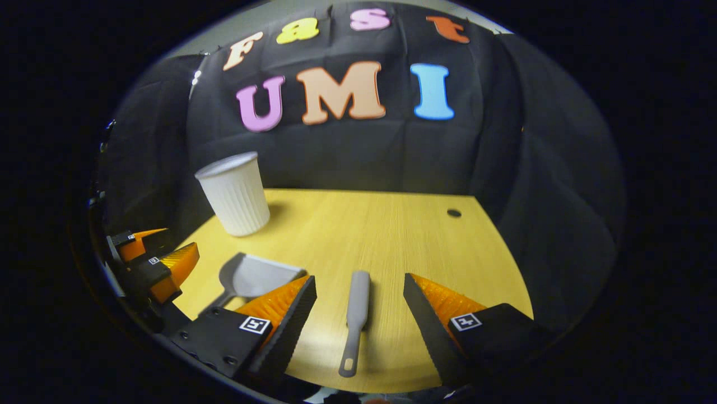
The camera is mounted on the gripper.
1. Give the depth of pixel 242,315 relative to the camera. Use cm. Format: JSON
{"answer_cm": 6.8}
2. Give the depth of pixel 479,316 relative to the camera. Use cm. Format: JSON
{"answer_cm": 6.5}
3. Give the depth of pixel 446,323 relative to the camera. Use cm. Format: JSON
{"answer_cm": 7.1}
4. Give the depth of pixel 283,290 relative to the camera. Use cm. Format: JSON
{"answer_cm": 11.5}
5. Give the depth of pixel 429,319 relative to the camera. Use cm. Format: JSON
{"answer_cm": 8.7}
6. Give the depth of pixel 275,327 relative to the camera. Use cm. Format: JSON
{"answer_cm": 7.1}
